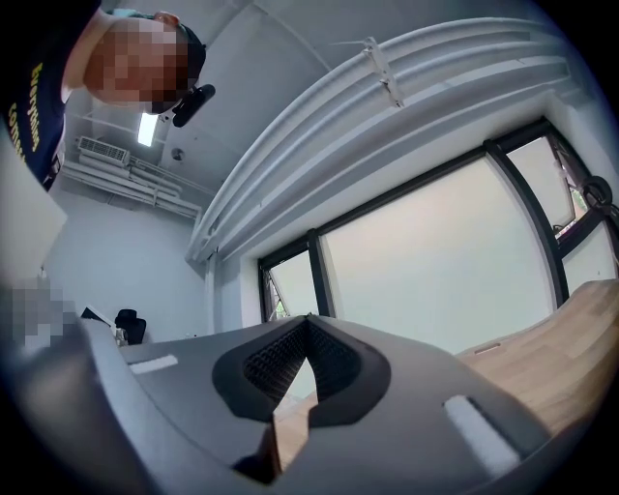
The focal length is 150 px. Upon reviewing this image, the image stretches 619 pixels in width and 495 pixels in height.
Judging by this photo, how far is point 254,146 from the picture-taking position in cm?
75.2

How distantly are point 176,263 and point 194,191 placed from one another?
128.8 cm

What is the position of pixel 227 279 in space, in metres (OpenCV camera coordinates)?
(-1.130, 0.479, 1.834)

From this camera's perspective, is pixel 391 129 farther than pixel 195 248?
No

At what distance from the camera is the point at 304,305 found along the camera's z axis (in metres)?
1.553

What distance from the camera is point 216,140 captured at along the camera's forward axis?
1.580 meters

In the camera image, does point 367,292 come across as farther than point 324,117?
Yes

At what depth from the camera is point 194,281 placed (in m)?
1.970

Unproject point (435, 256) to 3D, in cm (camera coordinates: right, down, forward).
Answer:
(80.5, 7.4, 77.0)

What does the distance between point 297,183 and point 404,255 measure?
0.964 m

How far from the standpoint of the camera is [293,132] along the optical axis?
77.5 cm

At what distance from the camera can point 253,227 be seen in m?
1.573

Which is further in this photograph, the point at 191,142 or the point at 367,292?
the point at 191,142

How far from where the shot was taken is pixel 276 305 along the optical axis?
175.1cm

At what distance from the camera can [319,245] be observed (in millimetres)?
1339

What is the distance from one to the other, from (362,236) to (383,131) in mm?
781

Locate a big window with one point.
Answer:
(436,271)

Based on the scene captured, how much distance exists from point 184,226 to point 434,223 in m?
3.289
